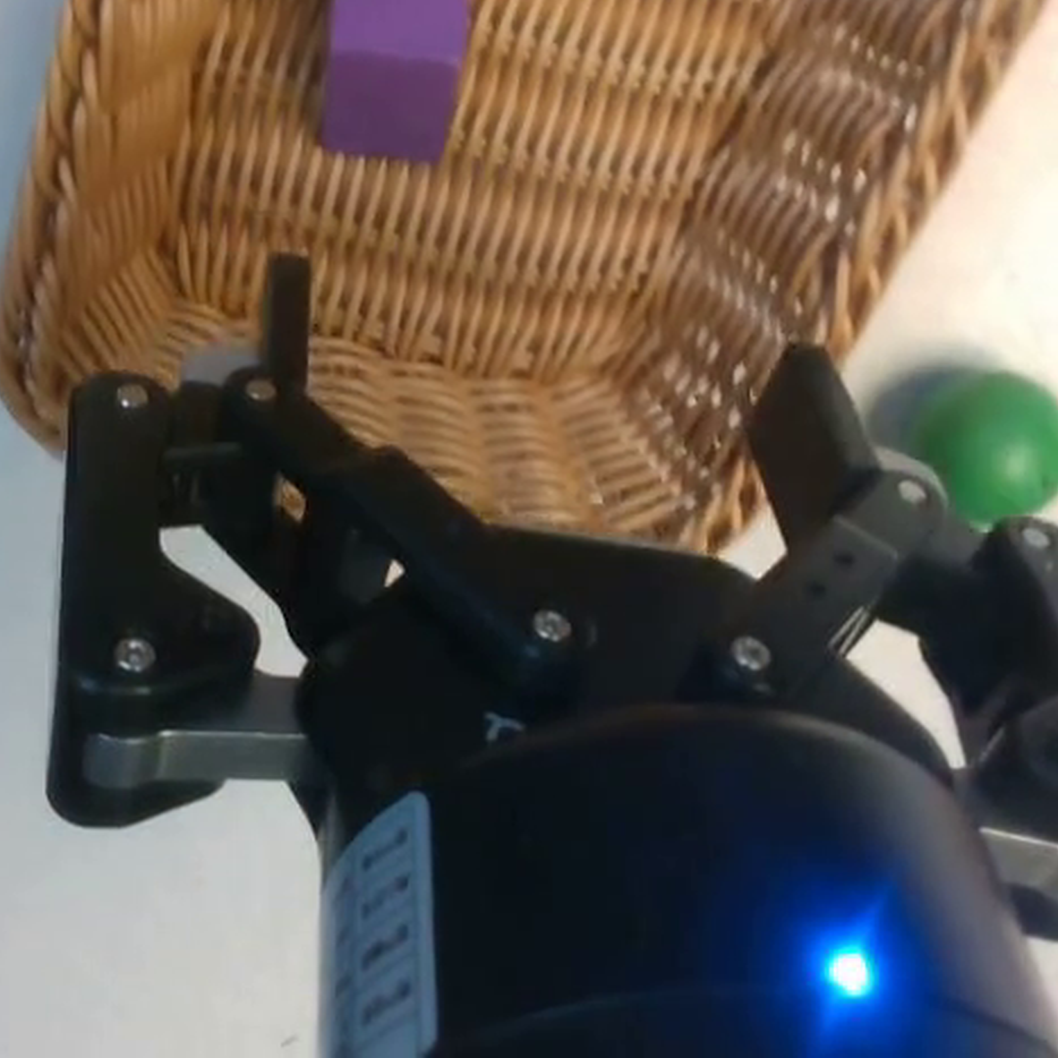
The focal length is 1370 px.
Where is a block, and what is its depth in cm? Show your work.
Pixel: (395, 62)
Opposite edges: (324, 57), (461, 68)
Apparent size = sqrt((461 - 324)^2 + (68 - 57)^2) = 137 px
True size ≈ 3.0 cm
Distance from the camera = focal length * true size / apparent size = 1370 * 3.0 / 137 = 30.0 cm
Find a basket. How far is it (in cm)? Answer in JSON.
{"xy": [585, 223], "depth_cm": 35.4}
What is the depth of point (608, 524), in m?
0.359
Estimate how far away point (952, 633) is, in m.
0.179
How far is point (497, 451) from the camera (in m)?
0.367
